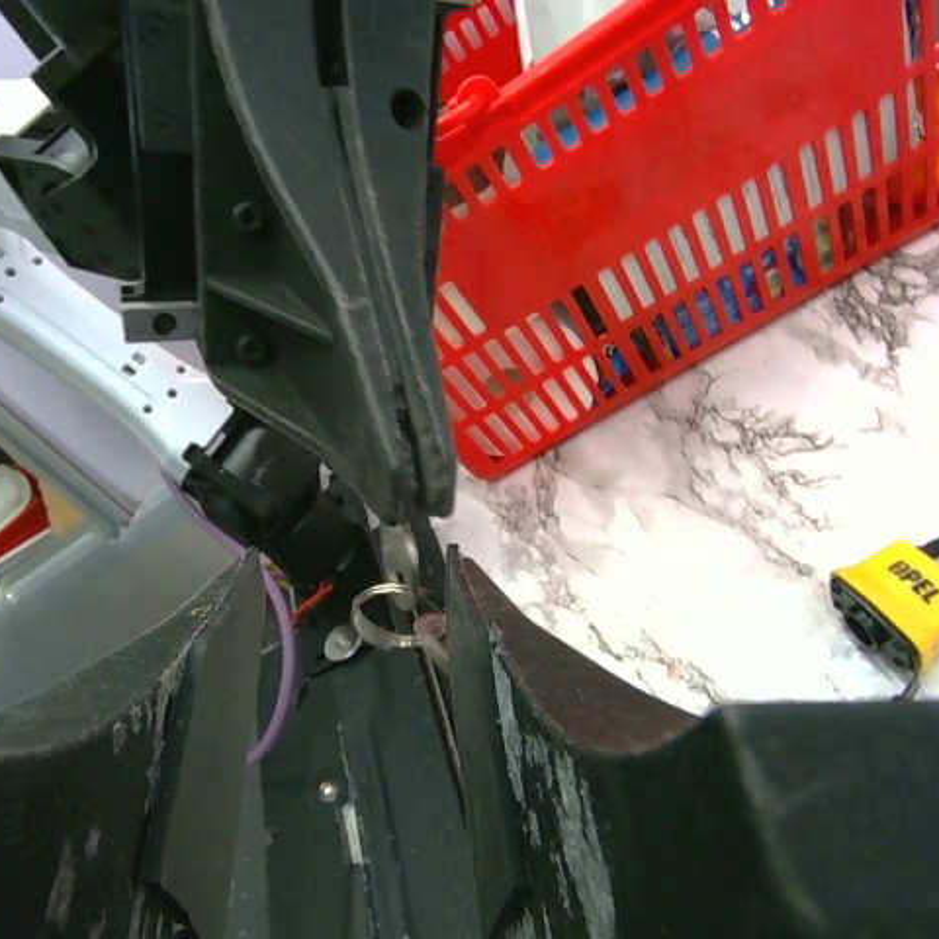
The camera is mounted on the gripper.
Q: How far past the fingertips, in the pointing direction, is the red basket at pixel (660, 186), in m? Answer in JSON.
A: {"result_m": 0.302}
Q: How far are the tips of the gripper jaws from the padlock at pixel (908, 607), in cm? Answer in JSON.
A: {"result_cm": 27.5}
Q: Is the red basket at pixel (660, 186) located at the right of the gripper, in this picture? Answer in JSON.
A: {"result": true}
